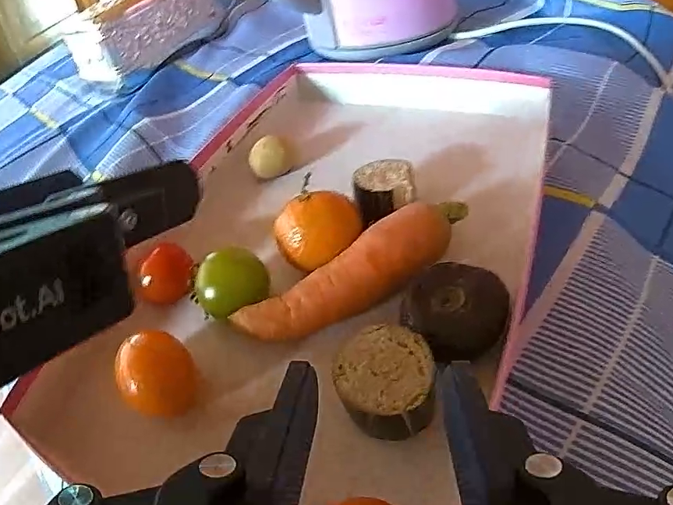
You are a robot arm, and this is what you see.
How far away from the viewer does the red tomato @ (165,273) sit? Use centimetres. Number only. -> 21.4
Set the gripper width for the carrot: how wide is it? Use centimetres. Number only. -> 2.4
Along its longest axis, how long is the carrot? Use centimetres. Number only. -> 9.5
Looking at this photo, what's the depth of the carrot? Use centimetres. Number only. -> 19.8
